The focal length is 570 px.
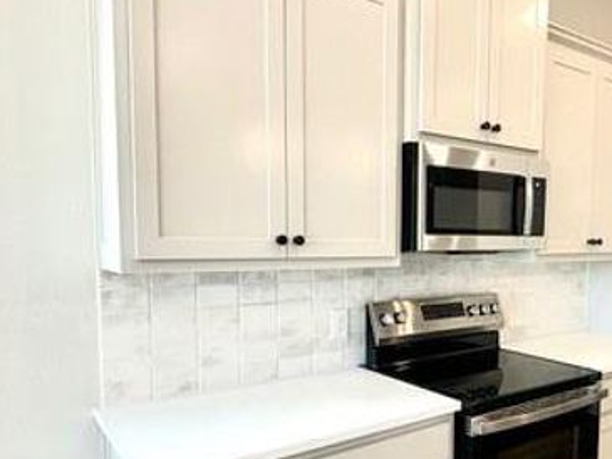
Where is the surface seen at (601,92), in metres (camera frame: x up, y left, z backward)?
(0.70, -1.51, -2.75)

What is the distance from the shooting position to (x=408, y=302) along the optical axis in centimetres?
238

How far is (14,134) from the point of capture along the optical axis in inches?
73.7

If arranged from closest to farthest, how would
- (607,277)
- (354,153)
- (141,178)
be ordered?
(141,178) → (354,153) → (607,277)

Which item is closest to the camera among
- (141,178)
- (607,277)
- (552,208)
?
(141,178)

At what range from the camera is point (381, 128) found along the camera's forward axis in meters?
2.05

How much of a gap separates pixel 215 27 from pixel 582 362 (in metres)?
1.97

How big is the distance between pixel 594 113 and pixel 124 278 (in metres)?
2.28

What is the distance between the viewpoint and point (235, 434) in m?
1.61

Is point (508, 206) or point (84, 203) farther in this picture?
point (508, 206)

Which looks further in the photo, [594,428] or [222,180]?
[594,428]

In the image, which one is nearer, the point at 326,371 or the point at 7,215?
the point at 7,215

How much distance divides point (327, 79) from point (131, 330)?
1.04m

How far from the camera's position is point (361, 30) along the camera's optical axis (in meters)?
2.01

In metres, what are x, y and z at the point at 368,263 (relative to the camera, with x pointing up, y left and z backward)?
(-0.13, -0.24, -2.04)

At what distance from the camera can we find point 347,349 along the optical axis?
2316 mm

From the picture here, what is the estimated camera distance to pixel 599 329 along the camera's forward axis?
3.08 m

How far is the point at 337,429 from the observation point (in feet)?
5.23

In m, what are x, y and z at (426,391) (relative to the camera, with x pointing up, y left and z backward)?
(-0.58, -0.44, -1.97)

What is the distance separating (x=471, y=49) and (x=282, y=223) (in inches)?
40.3

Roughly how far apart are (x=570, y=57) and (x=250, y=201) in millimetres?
1803

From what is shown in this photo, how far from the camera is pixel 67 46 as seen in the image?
194 centimetres

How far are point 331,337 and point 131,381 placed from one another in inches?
28.9
